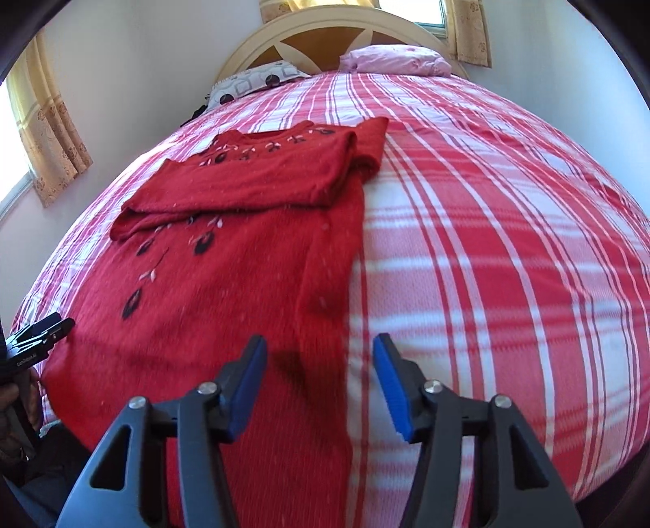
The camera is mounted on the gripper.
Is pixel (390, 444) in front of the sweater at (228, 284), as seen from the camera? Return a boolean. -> True
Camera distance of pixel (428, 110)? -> 38.0 cm from the camera.
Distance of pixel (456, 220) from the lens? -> I'd estimate 15.7 cm.
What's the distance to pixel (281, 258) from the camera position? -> It's roughly 16.2 cm from the lens.
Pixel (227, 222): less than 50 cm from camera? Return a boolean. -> True
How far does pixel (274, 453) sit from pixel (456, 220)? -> Roughly 18.3 cm in a straight line.
